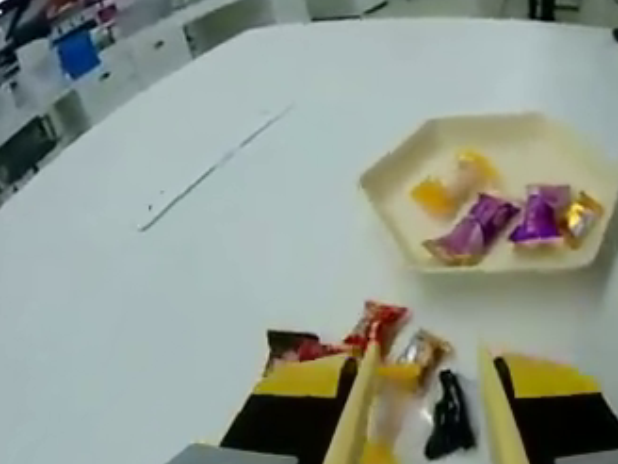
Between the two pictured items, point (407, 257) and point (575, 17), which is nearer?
point (407, 257)

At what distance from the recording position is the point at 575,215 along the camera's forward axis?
24.1cm

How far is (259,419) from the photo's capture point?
84mm

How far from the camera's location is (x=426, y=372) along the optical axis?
0.223 m

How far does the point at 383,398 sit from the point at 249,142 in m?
0.398

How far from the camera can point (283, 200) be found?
0.404 meters

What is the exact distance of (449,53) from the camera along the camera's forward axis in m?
0.581

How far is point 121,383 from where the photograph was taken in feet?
0.961

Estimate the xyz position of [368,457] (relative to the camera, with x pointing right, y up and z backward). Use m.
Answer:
(0.024, -0.123, -0.192)

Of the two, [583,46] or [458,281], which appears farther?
[583,46]

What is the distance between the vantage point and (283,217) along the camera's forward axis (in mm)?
384

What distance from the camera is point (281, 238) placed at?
1.189ft

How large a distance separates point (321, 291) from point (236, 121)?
385 mm

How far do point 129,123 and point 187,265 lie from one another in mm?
570

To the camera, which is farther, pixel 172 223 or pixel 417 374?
pixel 172 223

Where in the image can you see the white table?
[70, 308]

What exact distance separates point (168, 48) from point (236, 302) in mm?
2370

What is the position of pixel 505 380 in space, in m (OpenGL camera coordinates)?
(0.044, -0.037, -0.082)
